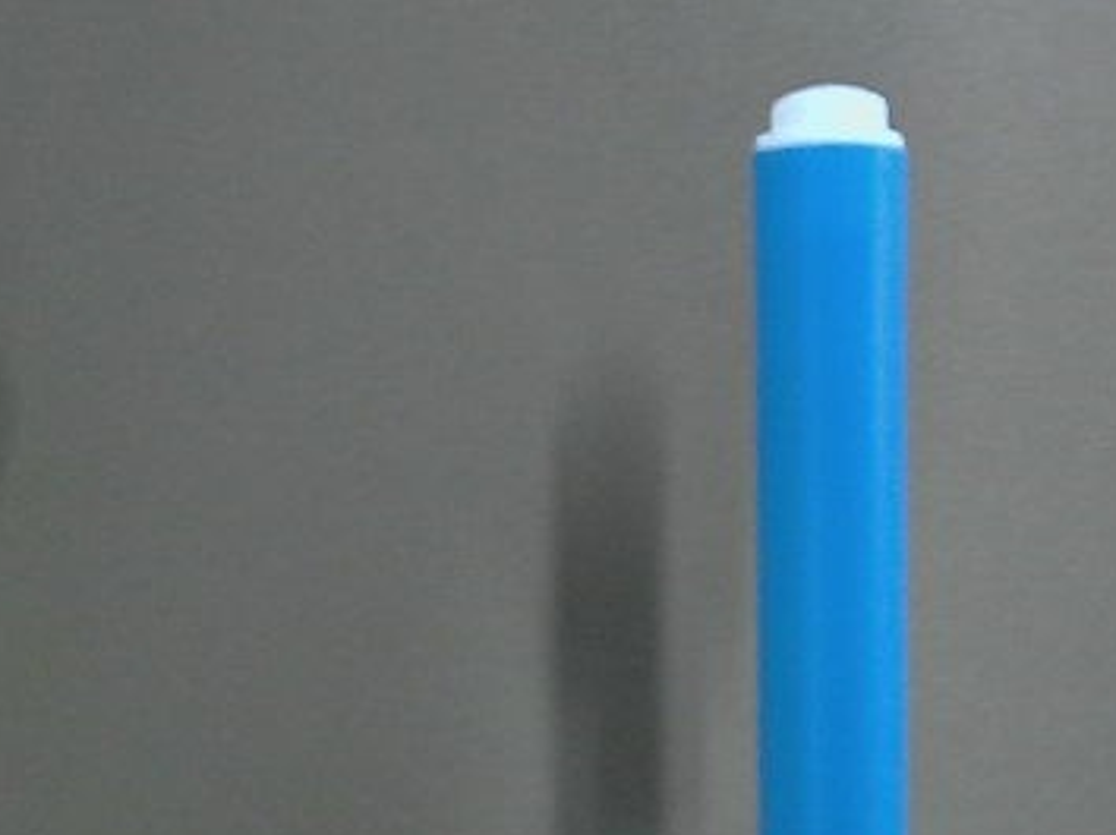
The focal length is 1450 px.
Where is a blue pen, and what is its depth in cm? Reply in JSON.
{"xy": [827, 159], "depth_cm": 14.5}
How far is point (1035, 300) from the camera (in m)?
0.222
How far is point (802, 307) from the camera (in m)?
0.146
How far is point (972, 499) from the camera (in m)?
0.220
